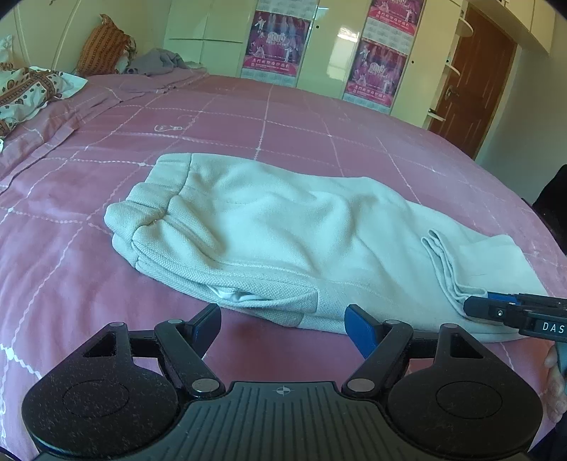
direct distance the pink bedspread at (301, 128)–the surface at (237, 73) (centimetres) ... 140
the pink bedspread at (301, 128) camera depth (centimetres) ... 57
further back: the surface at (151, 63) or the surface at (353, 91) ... surface at (353, 91)
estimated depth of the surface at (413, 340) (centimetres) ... 9
